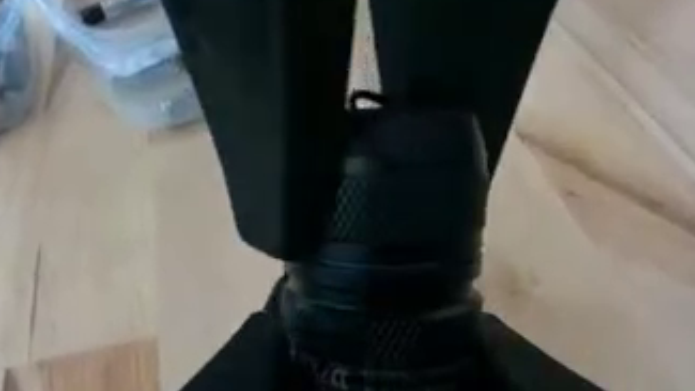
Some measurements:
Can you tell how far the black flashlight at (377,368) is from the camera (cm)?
8.3 cm.
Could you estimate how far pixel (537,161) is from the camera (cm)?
25.5 cm.
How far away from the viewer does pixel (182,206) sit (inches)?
9.8 in.
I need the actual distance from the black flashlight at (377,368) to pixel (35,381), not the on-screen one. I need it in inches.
6.0 in.
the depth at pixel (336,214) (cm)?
8.3 cm.
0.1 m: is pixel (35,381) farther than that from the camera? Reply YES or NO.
YES.
